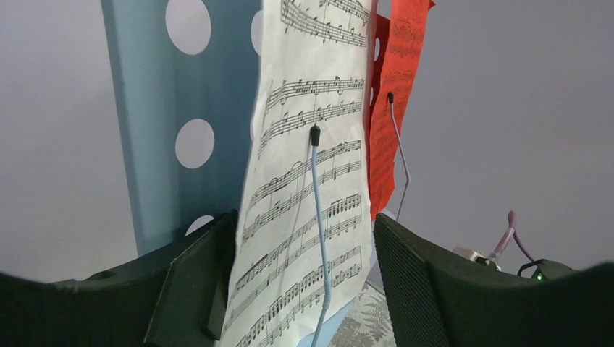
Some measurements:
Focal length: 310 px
the white music sheet seen at x=282, y=195 side relative to gripper (left/right):
Left
the white music sheet seen at x=282, y=195 forward distance from tips along the approach axis:
0.022 m
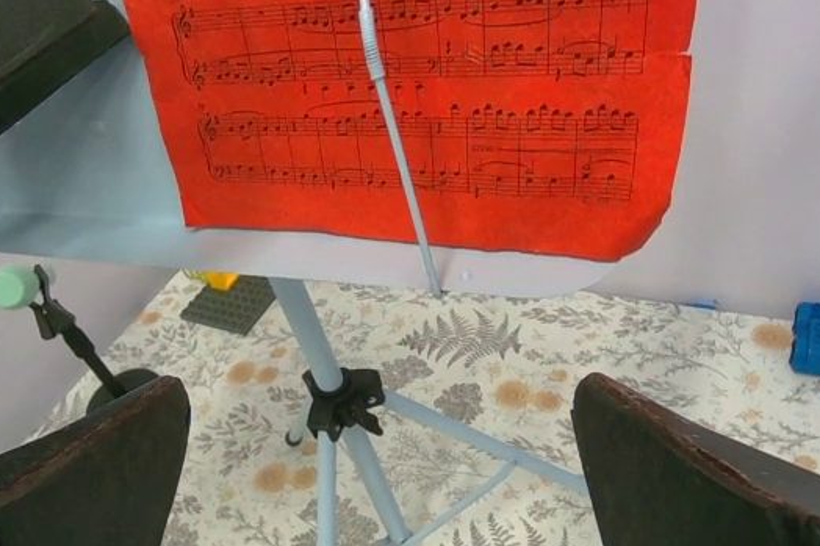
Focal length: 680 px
the tripod seen at x=340, y=393 side relative to gripper (left/right):
Left
the tripod seen at x=340, y=393 forward distance from tips along the approach axis:
0.174 m
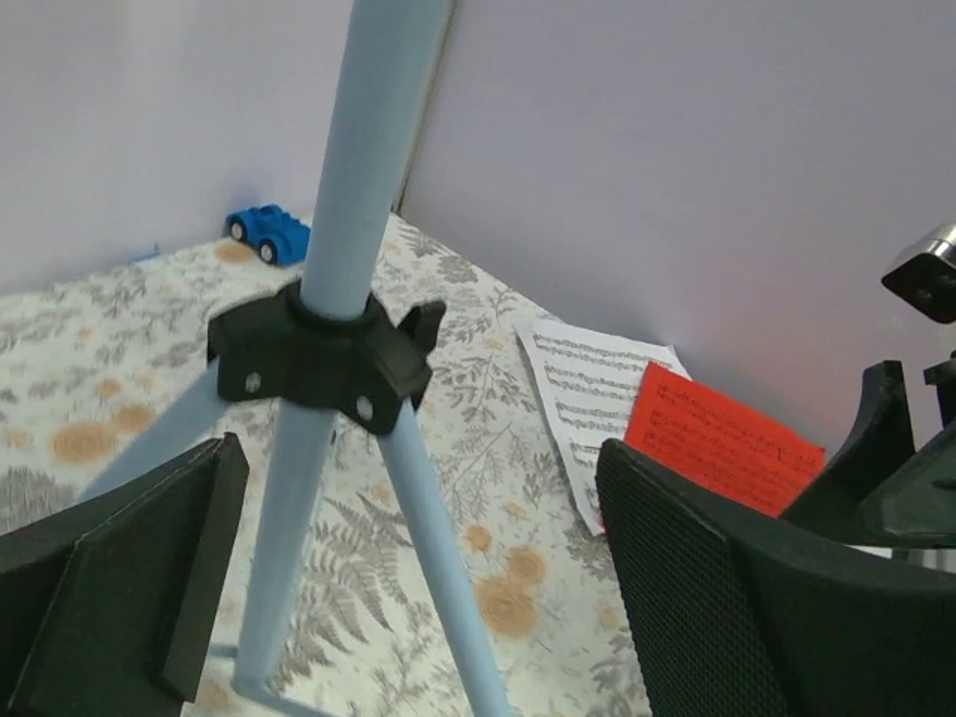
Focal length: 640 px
the black tripod hub seen at x=321, y=353 side relative to gripper (left/right):
Left
the black tripod hub seen at x=321, y=353 forward distance from tips along the approach axis:
0.033 m
